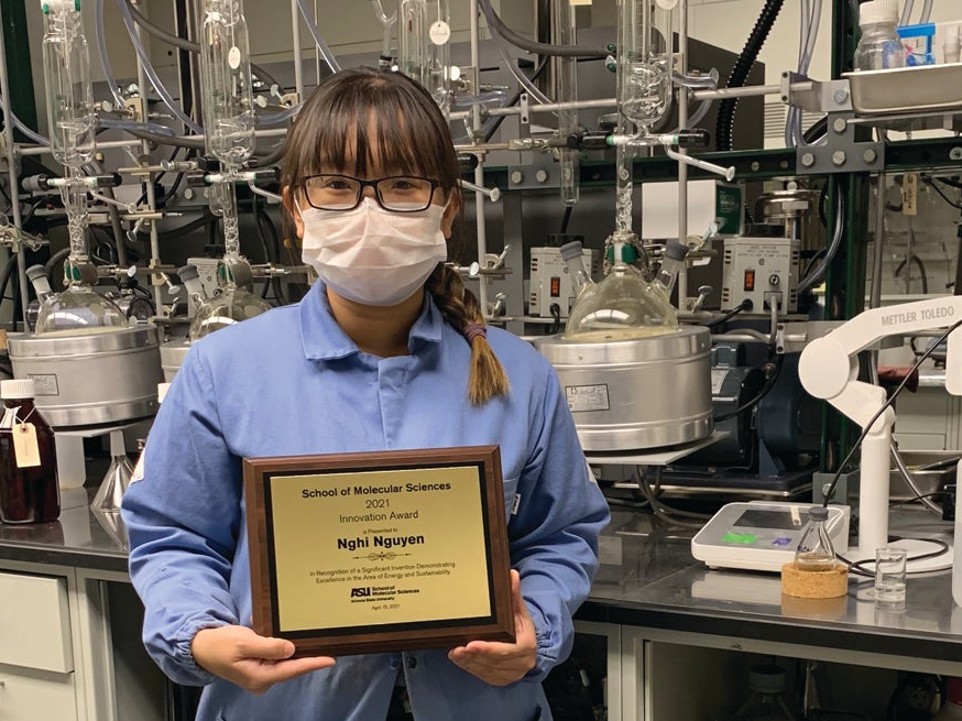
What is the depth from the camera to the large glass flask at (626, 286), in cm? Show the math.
Edge pixels: (565, 324), (678, 324)
Real size parallel to the image plane ≈ 18.9 cm
Size in the image = 678 − 565 = 113 px
Focal length ≈ 1000 px
Distance = focal length × real size ÷ size in the image = 1000 × 18.9 ÷ 113 = 167.3 cm
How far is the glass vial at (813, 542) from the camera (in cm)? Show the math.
Edge pixels: (816, 505), (816, 571)
Real size parallel to the image plane ≈ 9.5 cm
Size in the image = 571 − 505 = 66 px
Distance = focal length × real size ÷ size in the image = 1000 × 9.5 ÷ 66 = 143.9 cm
